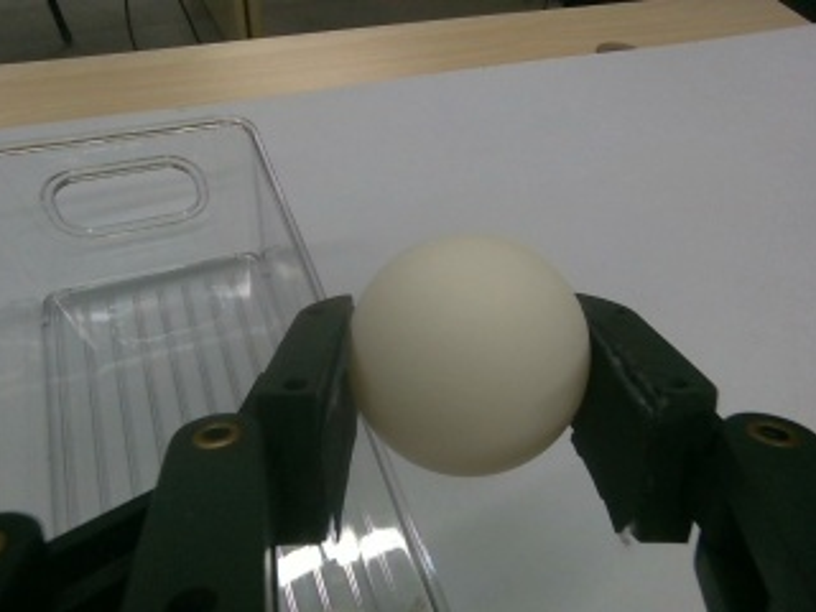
Question: If a person described the white ball as being to the left of the oval handle cutout here, did they get it right?
Answer: no

Question: Is there more horizontal room between the oval handle cutout and the right edge of the photo than between it and the left edge?
Answer: yes

Question: Scanning the photo from top to bottom, which of the white ball or the oval handle cutout would you reach last?
Answer: the white ball

Question: Moving at the same steady speed straight from the camera, which could the gripper reach first, the white ball or the oval handle cutout?
Answer: the white ball

Question: Would the oval handle cutout take up more of the picture if it were relocated to the white ball's position?
Answer: yes

